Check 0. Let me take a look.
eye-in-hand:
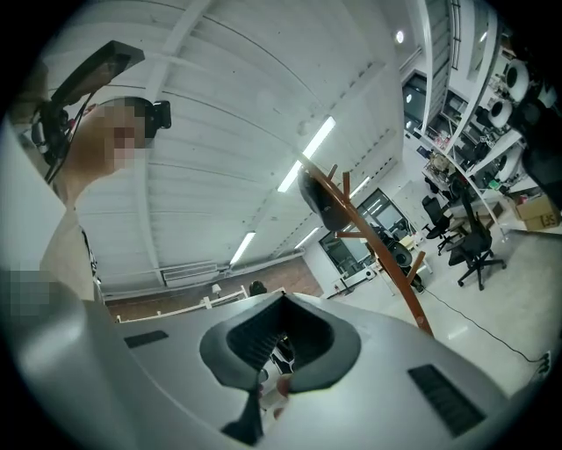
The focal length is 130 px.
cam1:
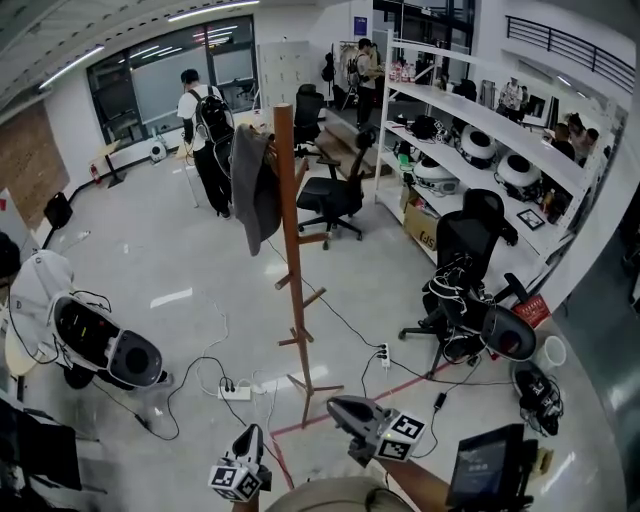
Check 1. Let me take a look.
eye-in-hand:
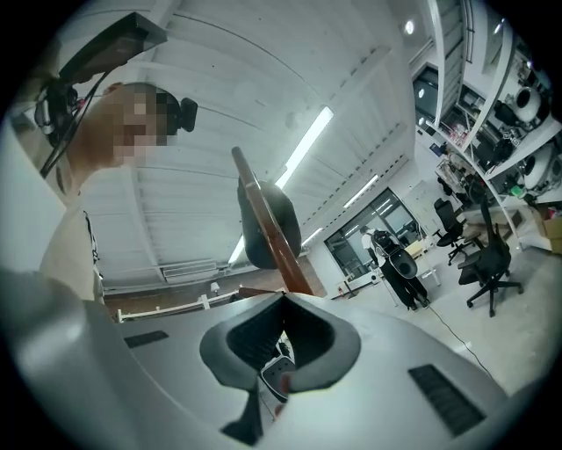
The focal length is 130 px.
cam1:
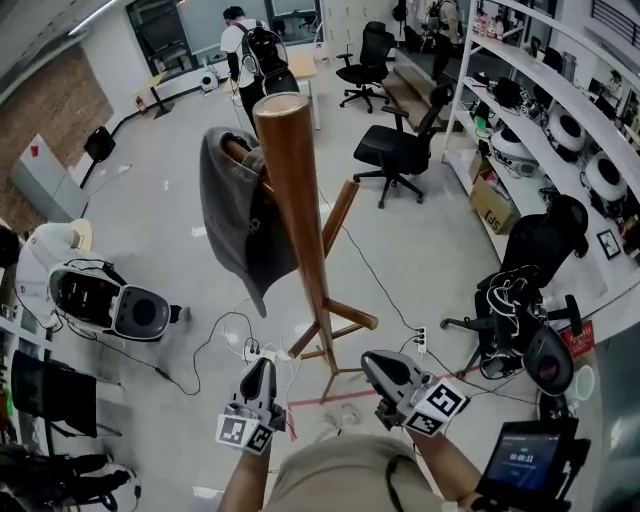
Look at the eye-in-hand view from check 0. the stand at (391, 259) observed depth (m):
0.28
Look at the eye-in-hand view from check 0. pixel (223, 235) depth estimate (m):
2.67
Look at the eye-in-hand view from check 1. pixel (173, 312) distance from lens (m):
2.24
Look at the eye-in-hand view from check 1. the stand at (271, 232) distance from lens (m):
0.21
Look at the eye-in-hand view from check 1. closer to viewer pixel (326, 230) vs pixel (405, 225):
pixel (405, 225)
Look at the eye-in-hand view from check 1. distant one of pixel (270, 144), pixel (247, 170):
pixel (270, 144)
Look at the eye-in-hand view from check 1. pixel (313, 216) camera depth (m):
3.84
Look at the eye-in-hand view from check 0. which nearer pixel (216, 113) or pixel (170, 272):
pixel (216, 113)
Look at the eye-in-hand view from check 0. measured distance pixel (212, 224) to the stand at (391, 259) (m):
2.52
